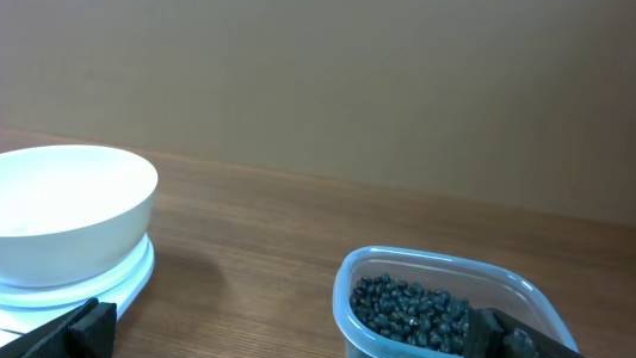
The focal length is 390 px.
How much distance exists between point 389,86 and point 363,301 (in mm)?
352

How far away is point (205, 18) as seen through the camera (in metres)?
0.557

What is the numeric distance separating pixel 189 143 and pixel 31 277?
0.401m

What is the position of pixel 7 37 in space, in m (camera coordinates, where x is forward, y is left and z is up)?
(0.601, 0.512, 0.234)

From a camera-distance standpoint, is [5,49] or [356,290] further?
[5,49]

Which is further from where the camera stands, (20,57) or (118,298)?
(20,57)

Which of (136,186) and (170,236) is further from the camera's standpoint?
(170,236)

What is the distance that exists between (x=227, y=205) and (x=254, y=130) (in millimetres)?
154

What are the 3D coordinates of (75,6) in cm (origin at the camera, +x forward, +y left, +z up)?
(57.0, 37.3, 26.6)

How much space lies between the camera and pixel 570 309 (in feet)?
1.369

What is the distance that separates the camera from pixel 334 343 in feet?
1.088

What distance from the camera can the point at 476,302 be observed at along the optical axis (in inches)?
13.25

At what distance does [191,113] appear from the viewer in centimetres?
62.0

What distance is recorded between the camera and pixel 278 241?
457mm

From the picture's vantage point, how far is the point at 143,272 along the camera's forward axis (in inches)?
13.47

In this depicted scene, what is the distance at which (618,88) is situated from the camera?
0.538 meters

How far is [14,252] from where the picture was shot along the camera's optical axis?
9.66 inches

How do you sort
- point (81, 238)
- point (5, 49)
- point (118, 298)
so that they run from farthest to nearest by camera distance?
point (5, 49)
point (118, 298)
point (81, 238)

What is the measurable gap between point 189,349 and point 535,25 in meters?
0.553

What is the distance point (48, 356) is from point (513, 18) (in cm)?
59.2

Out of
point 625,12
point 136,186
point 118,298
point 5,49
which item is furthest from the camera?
point 5,49

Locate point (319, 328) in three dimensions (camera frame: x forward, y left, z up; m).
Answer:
(0.343, -0.001, -0.133)

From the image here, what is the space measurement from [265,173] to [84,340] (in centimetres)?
54.7
